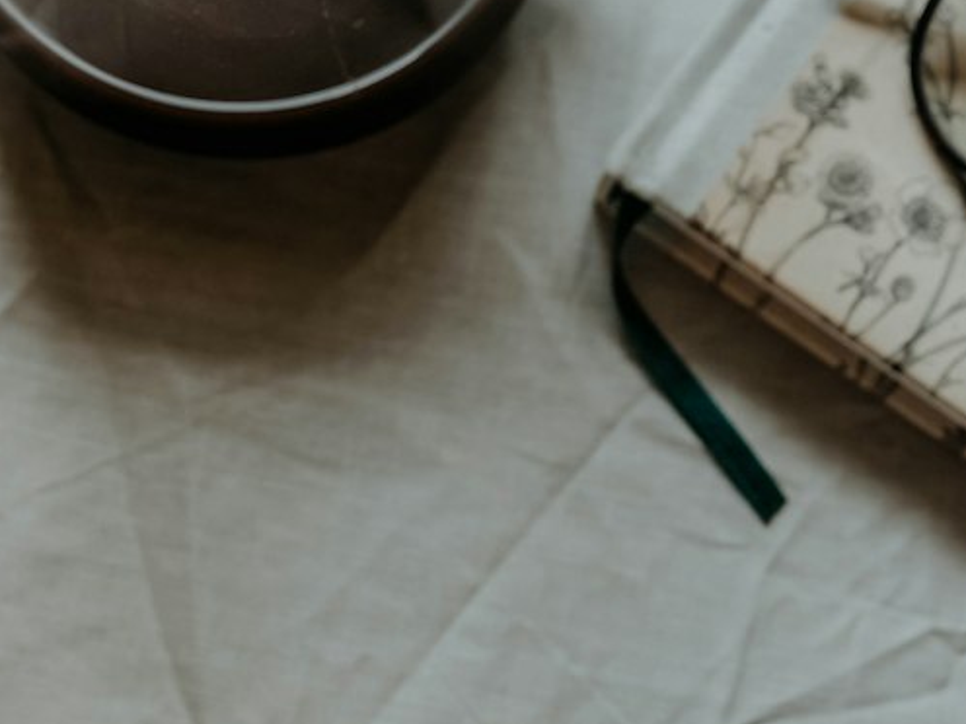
Grasp planning: width of the green ribbon bookmark near (676, 368)? Reply in plain English. -> The width across the green ribbon bookmark near (676, 368) works out to 8 millimetres.
Guess how far the green ribbon bookmark near (676, 368) is from the lens. Reply in plain English. -> Seen from the camera, the green ribbon bookmark near (676, 368) lies at a depth of 688 millimetres.
